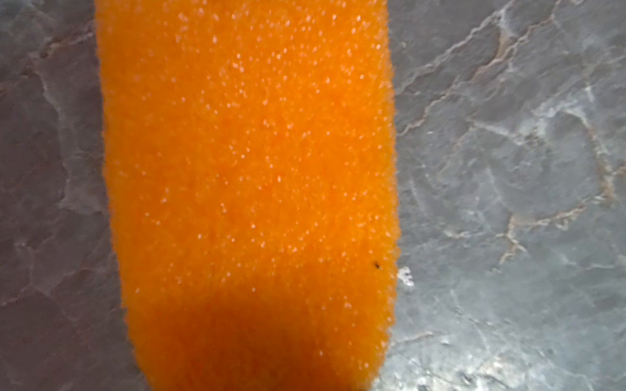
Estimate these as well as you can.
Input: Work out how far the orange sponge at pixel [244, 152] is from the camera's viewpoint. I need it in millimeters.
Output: 81 mm.
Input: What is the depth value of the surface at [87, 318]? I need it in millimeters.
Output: 94 mm.
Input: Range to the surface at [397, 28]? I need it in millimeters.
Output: 108 mm.
